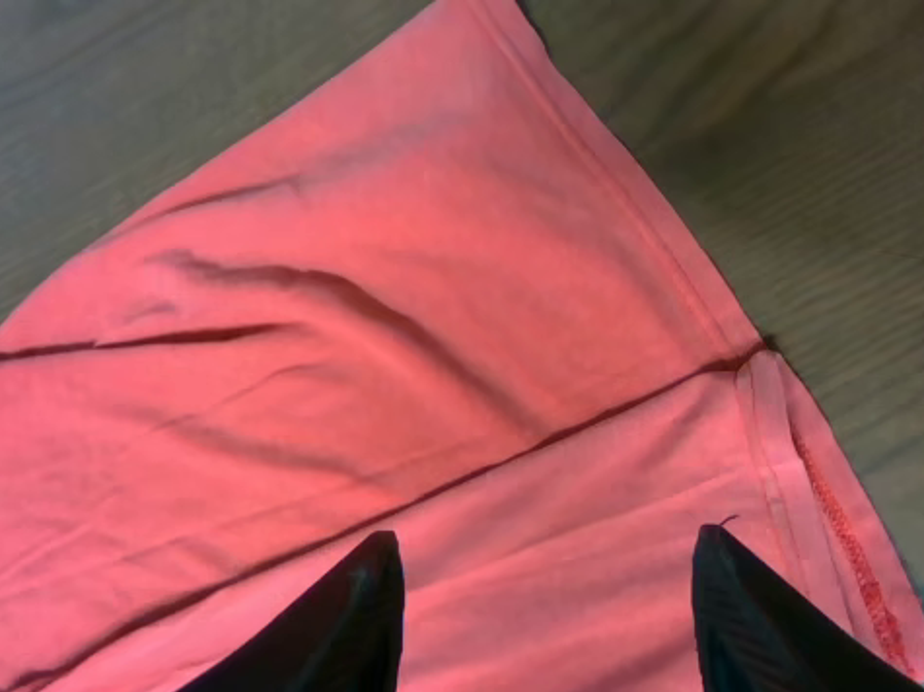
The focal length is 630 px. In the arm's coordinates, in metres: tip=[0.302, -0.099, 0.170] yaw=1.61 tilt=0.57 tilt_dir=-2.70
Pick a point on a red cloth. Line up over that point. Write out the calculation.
Red cloth: pixel (403, 333)
Going straight down, the gripper lands at: (648, 466)
Gap right in the image ≈ -0.114 m
Gap up in the image ≈ 0.060 m
Image right, in the arm's axes = (cos(yaw), sin(yaw)) = (cos(1.61), sin(1.61)) = (-0.039, 0.999)
Image up, in the arm's axes = (-sin(yaw), cos(yaw)) = (-0.999, -0.039)
Move = gap right · image right + gap up · image up = -0.114 · (-0.039, 0.999) + 0.060 · (-0.999, -0.039) = (-0.055, -0.116) m
Goal = tip + move = (0.302, -0.099) + (-0.055, -0.116) = (0.247, -0.215) m
Distance to move = √((-0.055)² + (-0.116)²) = 0.128 m
Lined up to begin with (within 0.02 m)? 0.128 ≥ 0.02, so no
